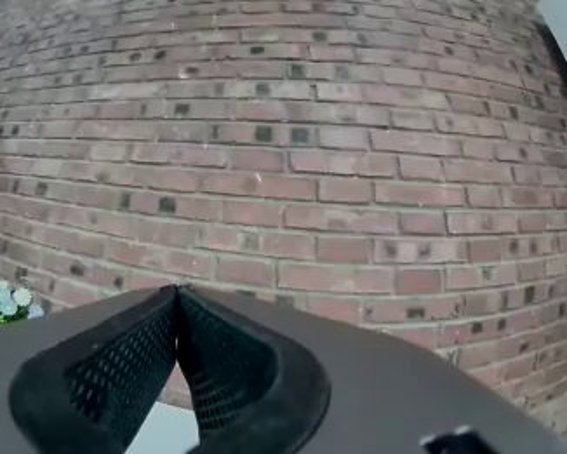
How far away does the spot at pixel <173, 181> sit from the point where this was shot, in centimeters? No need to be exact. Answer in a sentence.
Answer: The distance between the lens and the spot at pixel <173, 181> is 53 cm.
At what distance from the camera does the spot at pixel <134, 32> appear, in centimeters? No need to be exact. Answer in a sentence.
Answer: The depth at the spot at pixel <134, 32> is 54 cm.
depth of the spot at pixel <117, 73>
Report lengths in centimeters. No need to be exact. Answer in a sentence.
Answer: The image puts the spot at pixel <117, 73> at a depth of 53 cm.
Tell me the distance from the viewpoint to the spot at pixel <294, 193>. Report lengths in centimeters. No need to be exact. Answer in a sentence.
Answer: The spot at pixel <294, 193> lies at roughly 56 cm from the camera.
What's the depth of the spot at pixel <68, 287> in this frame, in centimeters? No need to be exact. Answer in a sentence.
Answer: Measured from the camera, the spot at pixel <68, 287> is 47 cm away.
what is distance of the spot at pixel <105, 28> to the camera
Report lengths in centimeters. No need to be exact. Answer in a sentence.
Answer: The spot at pixel <105, 28> lies at roughly 53 cm from the camera.
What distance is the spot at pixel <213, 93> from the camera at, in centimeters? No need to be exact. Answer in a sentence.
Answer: The spot at pixel <213, 93> sits 56 cm from the camera.
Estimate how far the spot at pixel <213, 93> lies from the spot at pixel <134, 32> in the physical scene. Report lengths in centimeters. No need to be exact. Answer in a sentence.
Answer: A string stretched from the spot at pixel <134, 32> to the spot at pixel <213, 93> would measure 36 cm.
